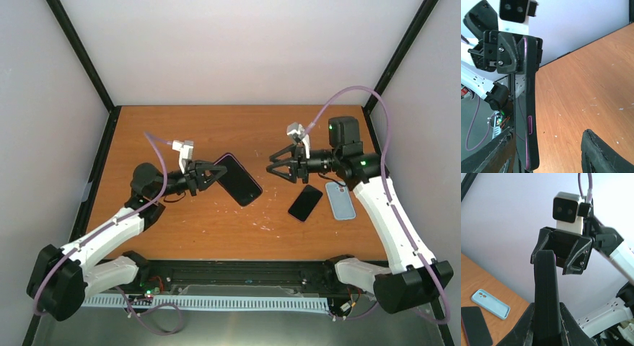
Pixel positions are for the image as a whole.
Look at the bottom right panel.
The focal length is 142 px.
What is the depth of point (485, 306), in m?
0.516
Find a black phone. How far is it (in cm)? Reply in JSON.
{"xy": [475, 326], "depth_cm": 42.4}
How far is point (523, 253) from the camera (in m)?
0.750
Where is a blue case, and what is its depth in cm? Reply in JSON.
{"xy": [489, 304], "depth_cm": 54.9}
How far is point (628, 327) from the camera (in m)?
1.274
